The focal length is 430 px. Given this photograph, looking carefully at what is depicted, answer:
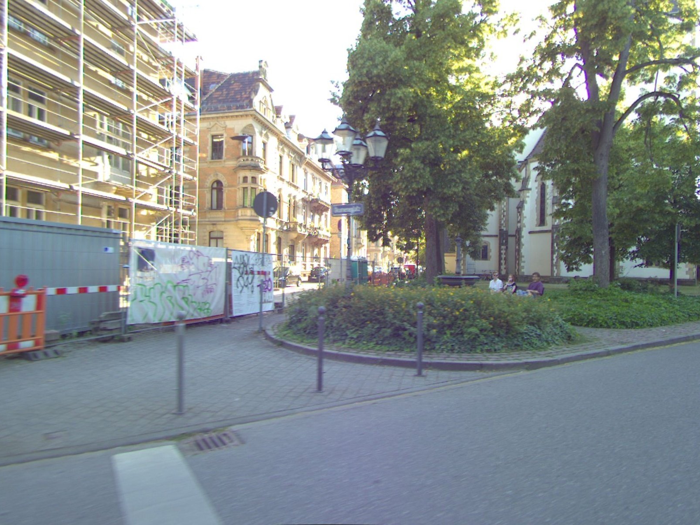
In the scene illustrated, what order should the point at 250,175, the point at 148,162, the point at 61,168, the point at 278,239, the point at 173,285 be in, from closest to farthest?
1. the point at 173,285
2. the point at 61,168
3. the point at 148,162
4. the point at 250,175
5. the point at 278,239

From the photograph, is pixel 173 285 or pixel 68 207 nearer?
pixel 173 285

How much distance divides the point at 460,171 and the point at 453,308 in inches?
321

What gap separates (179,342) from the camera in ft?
27.5

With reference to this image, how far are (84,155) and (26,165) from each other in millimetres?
2949

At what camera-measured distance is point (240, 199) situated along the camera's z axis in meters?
34.4

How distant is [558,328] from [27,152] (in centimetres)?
1935

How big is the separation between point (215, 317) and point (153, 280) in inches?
108

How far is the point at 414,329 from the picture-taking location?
6.43 m

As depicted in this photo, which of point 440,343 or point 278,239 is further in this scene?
point 278,239

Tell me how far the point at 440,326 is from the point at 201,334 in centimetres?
510

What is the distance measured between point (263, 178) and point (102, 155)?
17526 millimetres

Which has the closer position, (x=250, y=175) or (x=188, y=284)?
(x=188, y=284)

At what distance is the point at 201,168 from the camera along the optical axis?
35.8m

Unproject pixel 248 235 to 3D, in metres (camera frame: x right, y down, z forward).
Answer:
(-8.34, -2.15, 34.91)

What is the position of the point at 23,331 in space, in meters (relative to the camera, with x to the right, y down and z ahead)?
(-5.09, 1.04, 6.48)

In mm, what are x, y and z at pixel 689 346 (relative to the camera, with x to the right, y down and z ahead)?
(6930, 1654, 9114)

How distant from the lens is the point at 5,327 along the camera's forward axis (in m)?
7.06

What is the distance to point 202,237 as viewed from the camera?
3575 centimetres

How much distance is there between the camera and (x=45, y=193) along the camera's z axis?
17.3 meters

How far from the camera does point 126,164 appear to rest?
2237 cm

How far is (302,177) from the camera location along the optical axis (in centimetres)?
5014

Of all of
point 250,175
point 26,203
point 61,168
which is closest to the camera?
point 26,203
